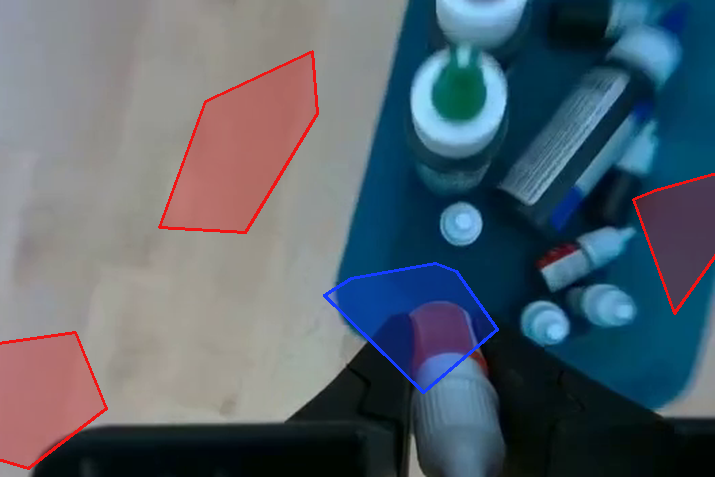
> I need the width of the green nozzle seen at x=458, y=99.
16 mm
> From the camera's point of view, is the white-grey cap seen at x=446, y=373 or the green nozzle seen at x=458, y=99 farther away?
the green nozzle
